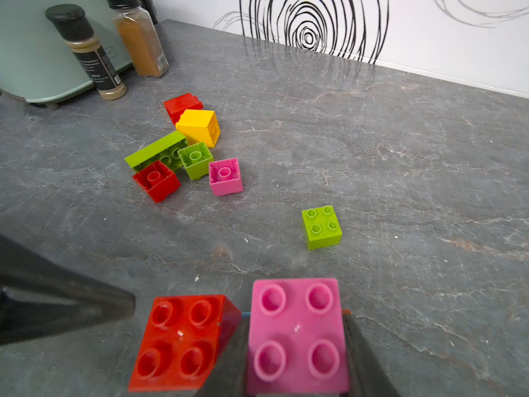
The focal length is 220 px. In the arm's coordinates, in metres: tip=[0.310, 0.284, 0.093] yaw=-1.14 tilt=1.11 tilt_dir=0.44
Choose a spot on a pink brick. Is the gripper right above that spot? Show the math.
Pink brick: pixel (296, 328)
Where the gripper would land: (296, 327)
Offset right in the picture ≈ -0.001 m
Offset up in the picture ≈ -0.004 m
Picture right, in the arm's axes = (cos(yaw), sin(yaw)) = (cos(-1.14), sin(-1.14)) = (0.418, -0.909)
Picture up, in the arm's axes = (-sin(yaw), cos(yaw)) = (0.909, 0.418)
Move = offset right * picture right + offset up * picture up = -0.001 * (0.418, -0.909) + (-0.004) * (0.909, 0.418) = (-0.004, -0.001) m
Goal = tip + move = (0.310, 0.284) + (-0.004, -0.001) = (0.306, 0.283) m
Distance to move = sqrt((-0.004)^2 + (-0.001)^2) = 0.004 m
Lined up (within 0.02 m)? 0.004 < 0.02, so yes
